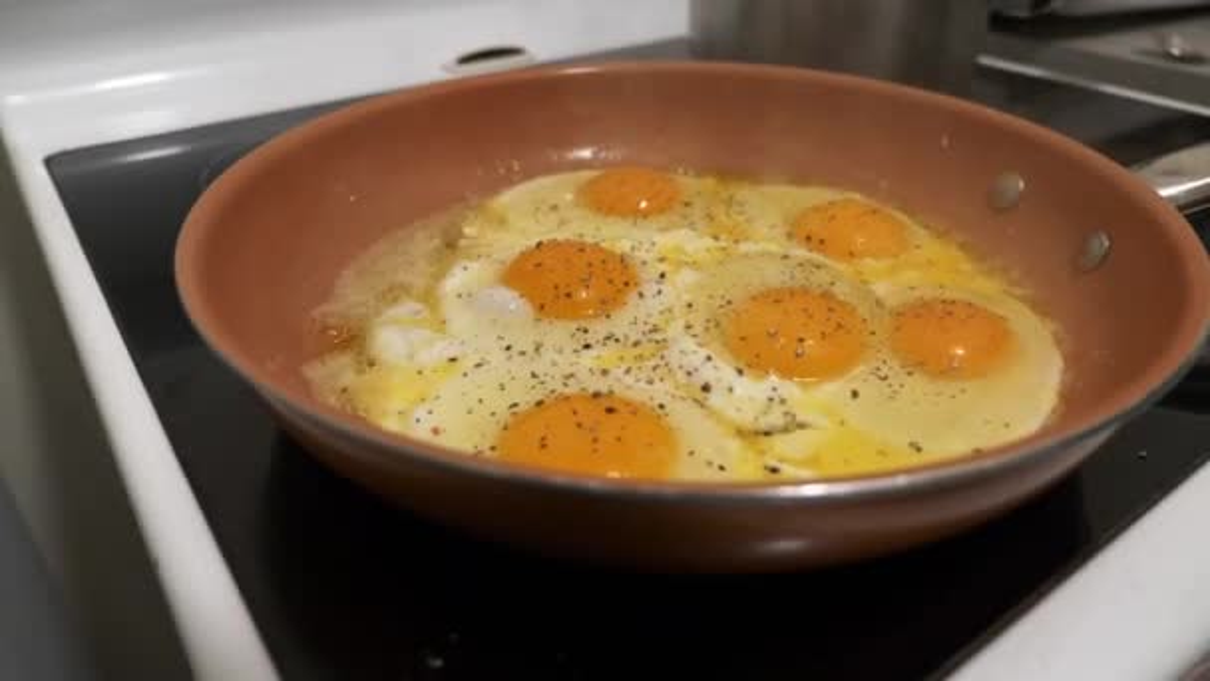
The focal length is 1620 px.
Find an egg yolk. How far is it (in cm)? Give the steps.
Location: (592, 437)
Edge pixels: (502, 433), (675, 443)
Size in pixels = sqrt((675 - 502)**2 + (443 - 433)**2) = 173 px
Actual size ~ 4.0 cm
Depth = focal length * actual size / size in pixels = 1620 * 4.0 / 173 = 37.5 cm
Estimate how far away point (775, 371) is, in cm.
41.9
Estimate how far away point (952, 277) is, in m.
0.45
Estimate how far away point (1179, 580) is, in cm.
33.0
